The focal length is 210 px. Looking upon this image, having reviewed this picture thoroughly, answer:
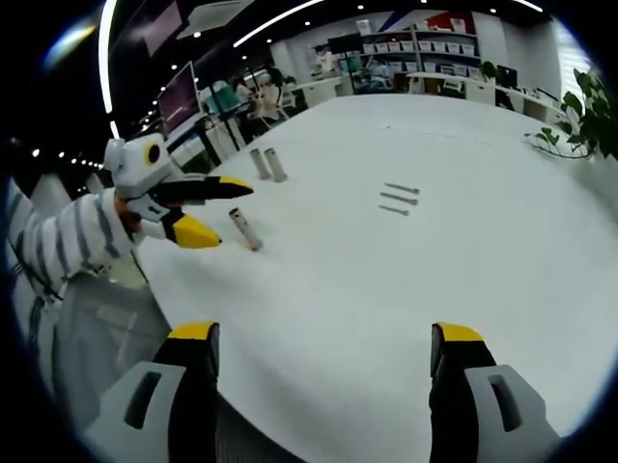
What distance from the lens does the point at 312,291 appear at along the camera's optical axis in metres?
0.193

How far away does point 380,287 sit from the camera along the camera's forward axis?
0.176 m

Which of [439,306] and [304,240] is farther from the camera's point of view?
[304,240]

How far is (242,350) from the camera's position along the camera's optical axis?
0.163 meters

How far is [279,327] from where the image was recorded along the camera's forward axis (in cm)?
17.4

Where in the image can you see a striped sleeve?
(58, 242)

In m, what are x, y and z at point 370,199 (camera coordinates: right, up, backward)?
(0.069, 0.049, -0.265)

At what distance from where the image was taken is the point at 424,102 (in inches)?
23.71

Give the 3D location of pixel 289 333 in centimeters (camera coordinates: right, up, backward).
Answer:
(-2.6, -8.7, -16.8)

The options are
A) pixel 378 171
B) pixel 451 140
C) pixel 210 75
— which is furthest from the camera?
pixel 210 75

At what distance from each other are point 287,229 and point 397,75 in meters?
5.330

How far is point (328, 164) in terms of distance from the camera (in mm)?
366

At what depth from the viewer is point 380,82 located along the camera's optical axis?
3160 millimetres

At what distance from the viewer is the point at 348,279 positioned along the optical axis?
0.192 metres

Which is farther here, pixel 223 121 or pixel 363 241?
pixel 223 121

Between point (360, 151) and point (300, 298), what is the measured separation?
308mm

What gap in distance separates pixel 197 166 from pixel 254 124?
2.892 ft

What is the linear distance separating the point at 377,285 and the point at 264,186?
0.946 ft
